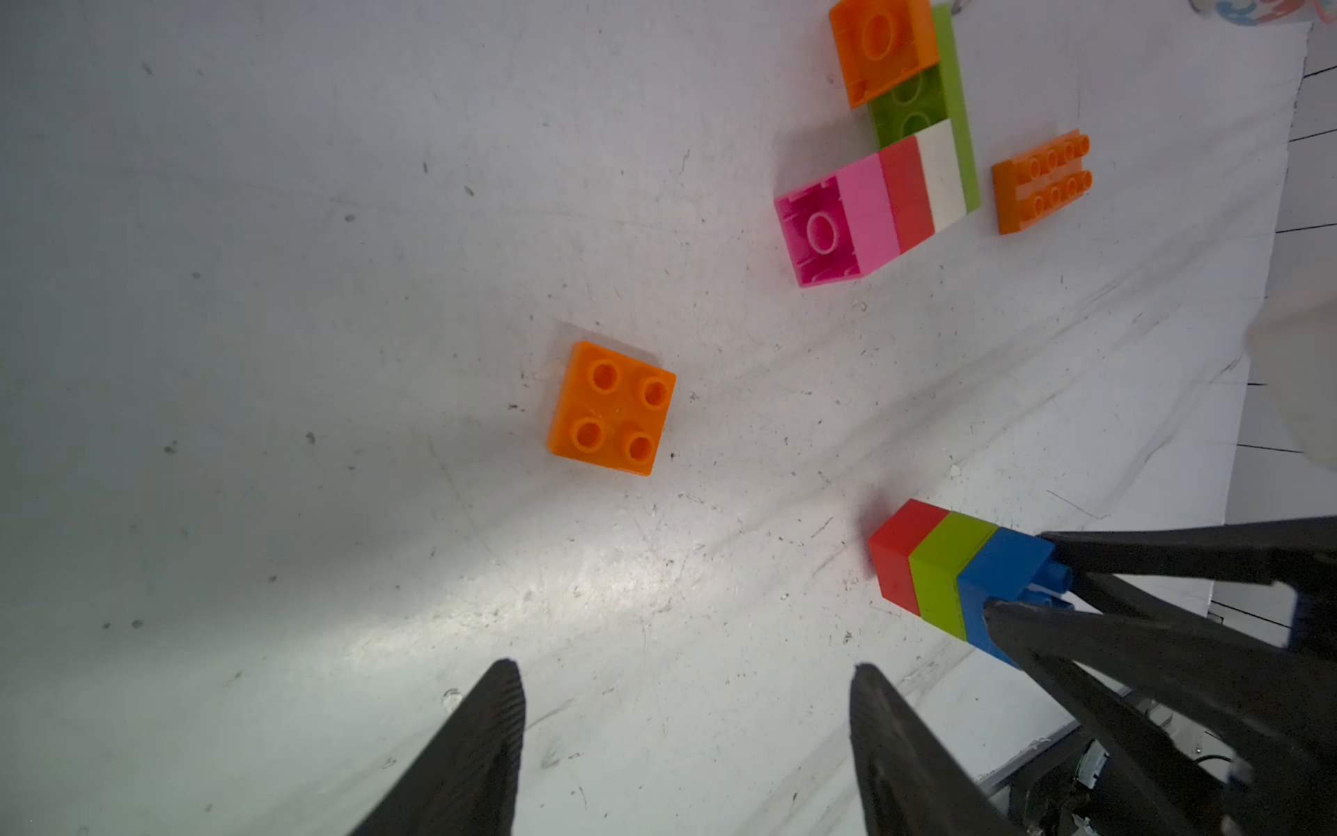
Does the pink brick at column 838, row 224 measure less than 6 centimetres from side to side?
A: No B: Yes
B
